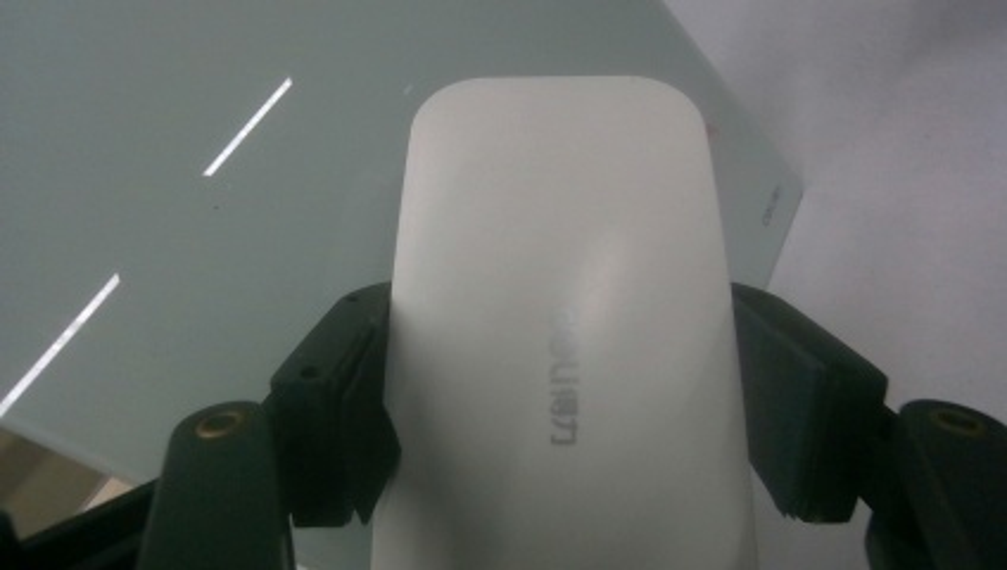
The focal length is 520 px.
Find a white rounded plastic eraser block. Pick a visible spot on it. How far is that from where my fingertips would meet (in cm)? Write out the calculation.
Where the fingertips would meet: pixel (550, 314), depth: about 11.2 cm
White rounded plastic eraser block: pixel (564, 390), depth: about 7.3 cm
Forward = object depth - fingertip depth = 7.3 - 11.2 = -3.9 cm
Right of the fingertips: about -0.2 cm
Down from the fingertips: about 0.8 cm
Total distance = sqrt(forward^2 + right^2 + down^2) = sqrt((-3.9)^2 + (-0.2)^2 + 0.8^2) = 4.0 cm
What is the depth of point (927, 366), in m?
0.162
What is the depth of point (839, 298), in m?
0.189
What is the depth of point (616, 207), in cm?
8.3
